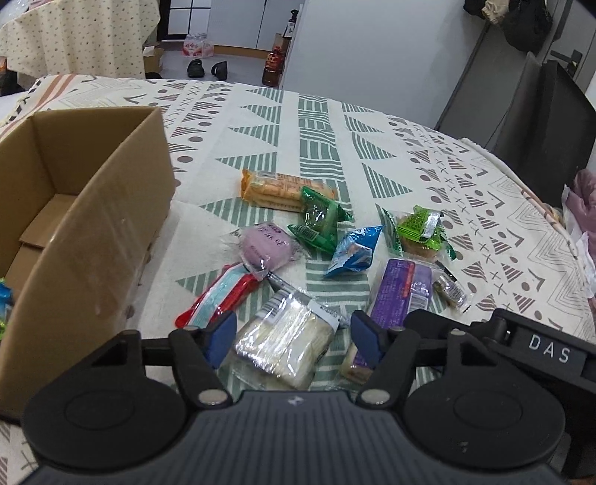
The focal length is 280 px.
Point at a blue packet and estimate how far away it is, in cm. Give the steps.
Location: (354, 250)
Edge pixels: (337, 244), (372, 259)
Span in the image = √((372 - 337)² + (259 - 244)²) = 38 px
True span ≈ 3.0 cm
Distance = focal length · true span / span in the image = 280 · 3.0 / 38 = 22.1 cm
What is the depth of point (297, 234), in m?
0.234
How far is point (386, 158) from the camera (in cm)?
37.8
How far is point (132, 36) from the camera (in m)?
0.519
